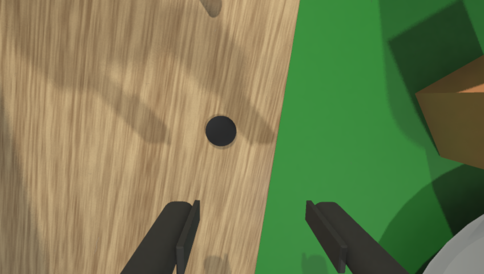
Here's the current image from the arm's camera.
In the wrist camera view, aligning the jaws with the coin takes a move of 1.7 centimeters left and 3.3 centimeters up.
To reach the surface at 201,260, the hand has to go left.
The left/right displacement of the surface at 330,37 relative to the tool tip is 5.0 centimeters right.
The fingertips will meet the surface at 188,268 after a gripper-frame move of 4.2 centimeters left, 6.7 centimeters down and 4.5 centimeters forward.
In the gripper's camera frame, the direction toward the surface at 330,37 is up.
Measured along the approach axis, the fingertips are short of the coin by 4.0 centimeters.
